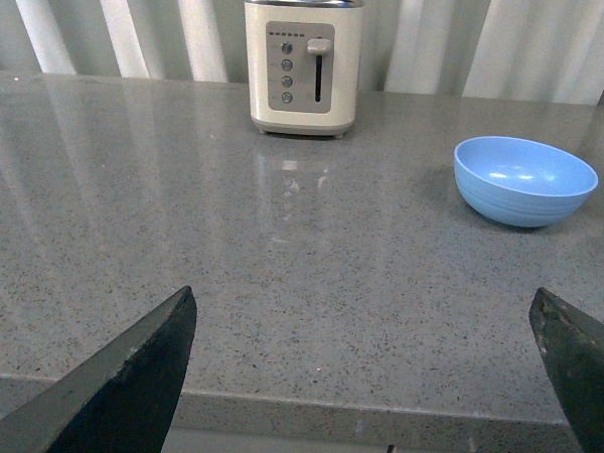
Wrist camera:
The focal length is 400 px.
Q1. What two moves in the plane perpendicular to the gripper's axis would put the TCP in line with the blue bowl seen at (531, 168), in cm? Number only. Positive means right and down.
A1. (23.0, 11.0)

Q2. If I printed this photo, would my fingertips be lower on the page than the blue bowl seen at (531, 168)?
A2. yes

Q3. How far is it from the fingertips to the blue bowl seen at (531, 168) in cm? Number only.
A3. 42.7

